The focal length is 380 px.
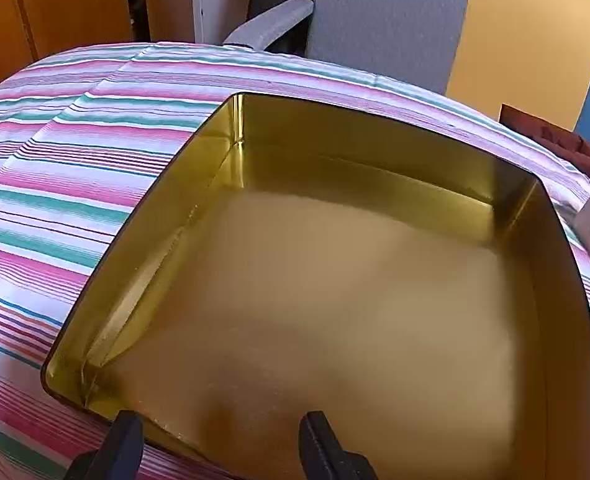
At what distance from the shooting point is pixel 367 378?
0.663 feet

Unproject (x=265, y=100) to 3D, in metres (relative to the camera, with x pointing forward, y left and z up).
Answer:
(0.310, 0.020, 0.119)

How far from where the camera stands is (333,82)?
17.98 inches

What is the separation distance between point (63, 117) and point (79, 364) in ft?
1.089

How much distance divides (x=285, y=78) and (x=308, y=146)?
173 millimetres

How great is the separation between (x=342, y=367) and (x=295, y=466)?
0.202 ft

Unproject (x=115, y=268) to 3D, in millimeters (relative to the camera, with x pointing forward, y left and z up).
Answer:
(183, 93, -13)

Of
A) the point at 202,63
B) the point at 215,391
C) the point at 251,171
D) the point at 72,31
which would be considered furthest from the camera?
the point at 72,31

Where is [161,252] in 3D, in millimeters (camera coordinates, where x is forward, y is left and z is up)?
(232, 84, -6)

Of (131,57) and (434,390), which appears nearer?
(434,390)

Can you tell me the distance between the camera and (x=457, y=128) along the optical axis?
42.3 centimetres

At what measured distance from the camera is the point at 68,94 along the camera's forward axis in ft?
1.347

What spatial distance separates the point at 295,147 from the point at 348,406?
0.224 meters

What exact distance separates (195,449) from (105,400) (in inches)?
2.21

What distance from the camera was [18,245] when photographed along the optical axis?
0.233 metres

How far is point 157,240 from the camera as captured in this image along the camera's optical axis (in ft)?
0.739

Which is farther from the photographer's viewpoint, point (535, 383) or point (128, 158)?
point (128, 158)

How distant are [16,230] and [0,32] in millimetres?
606

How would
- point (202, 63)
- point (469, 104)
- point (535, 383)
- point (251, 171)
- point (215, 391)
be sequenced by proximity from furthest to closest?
1. point (469, 104)
2. point (202, 63)
3. point (251, 171)
4. point (535, 383)
5. point (215, 391)

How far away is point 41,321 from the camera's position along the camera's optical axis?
194 millimetres

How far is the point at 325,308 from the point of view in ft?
0.755

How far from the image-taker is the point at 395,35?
0.873 meters
